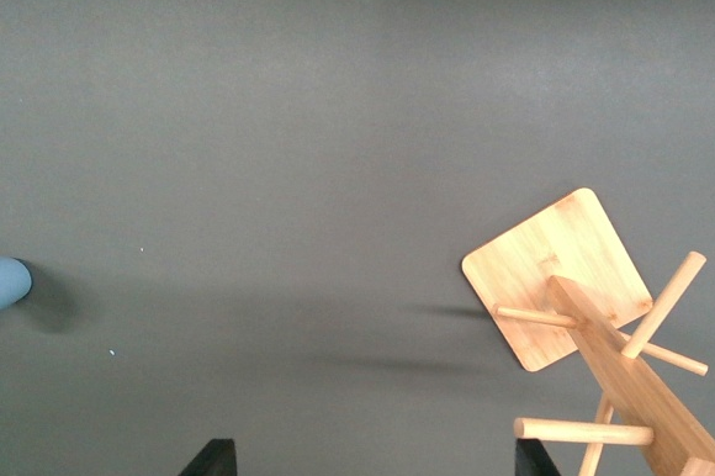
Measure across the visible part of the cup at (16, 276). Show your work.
Physical span ≈ 5.4 cm
Edges: (16, 259), (16, 302)
Span in the image = 302 - 259 = 43 px
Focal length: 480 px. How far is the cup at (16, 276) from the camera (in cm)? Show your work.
Distance = focal length × physical span / span in the image = 480 × 5.4 / 43 = 60.3 cm
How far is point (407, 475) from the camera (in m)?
0.621
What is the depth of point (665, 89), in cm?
47.8
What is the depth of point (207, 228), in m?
0.567
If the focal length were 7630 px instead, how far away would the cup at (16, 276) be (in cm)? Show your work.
Distance = focal length × physical span / span in the image = 7630 × 5.4 / 43 = 958.2 cm
